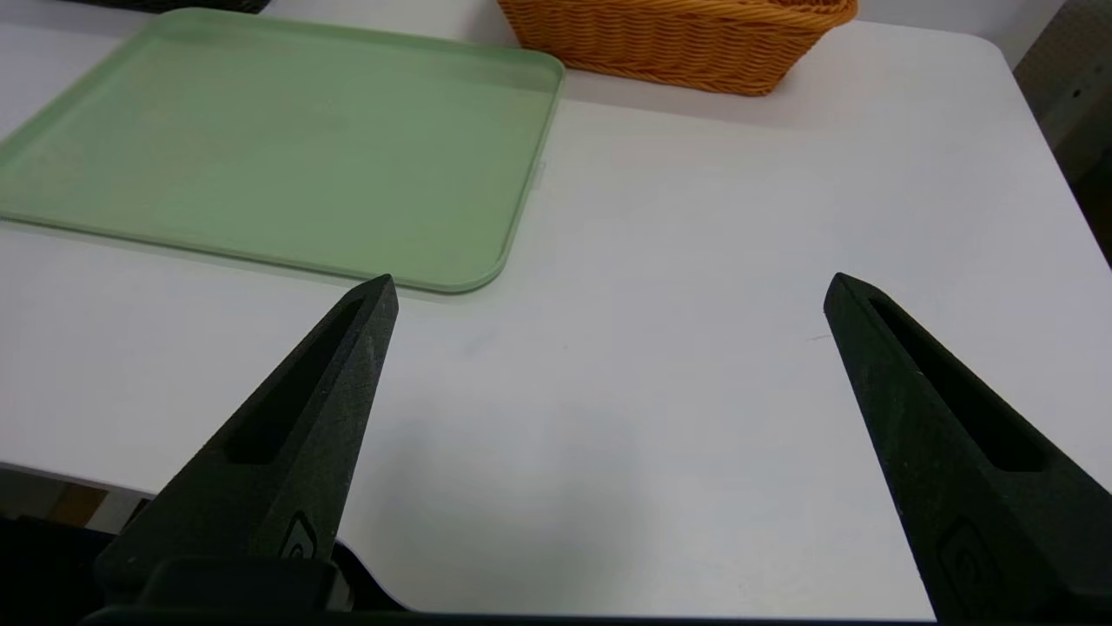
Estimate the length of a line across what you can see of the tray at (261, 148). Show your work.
Physical size ≈ 38.5 cm
Edges: (55, 100), (533, 179)
Size in pixels = √((533 - 55)² + (179 - 100)²) = 484 px
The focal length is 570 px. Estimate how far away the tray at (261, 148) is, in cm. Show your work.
Distance from the camera = focal length · physical size / size in pixels = 570 · 38.5 / 484 = 45.3 cm
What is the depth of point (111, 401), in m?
0.303
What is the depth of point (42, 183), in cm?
39.4
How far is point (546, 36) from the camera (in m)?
0.475
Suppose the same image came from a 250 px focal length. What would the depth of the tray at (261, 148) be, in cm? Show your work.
Distance from the camera = focal length · physical size / size in pixels = 250 · 38.5 / 484 = 19.9 cm
